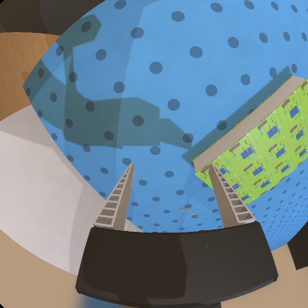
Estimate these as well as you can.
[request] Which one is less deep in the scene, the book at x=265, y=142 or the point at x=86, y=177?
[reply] The book at x=265, y=142
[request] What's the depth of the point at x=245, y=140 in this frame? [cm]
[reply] 15.8 centimeters
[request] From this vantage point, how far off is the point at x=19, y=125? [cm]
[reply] 25.3 centimeters
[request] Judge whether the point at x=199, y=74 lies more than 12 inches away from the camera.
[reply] No
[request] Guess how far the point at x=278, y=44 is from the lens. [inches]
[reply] 3.8 inches
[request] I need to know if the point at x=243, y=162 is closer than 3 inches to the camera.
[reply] No
